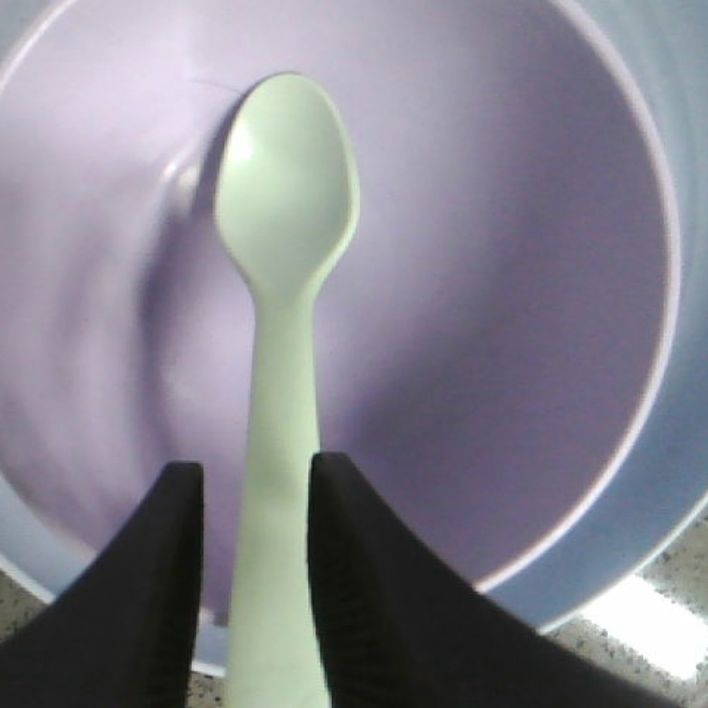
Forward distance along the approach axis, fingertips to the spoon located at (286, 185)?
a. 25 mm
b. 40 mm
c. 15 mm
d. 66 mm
d. 66 mm
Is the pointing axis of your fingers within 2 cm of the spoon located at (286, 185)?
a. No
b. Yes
a. No
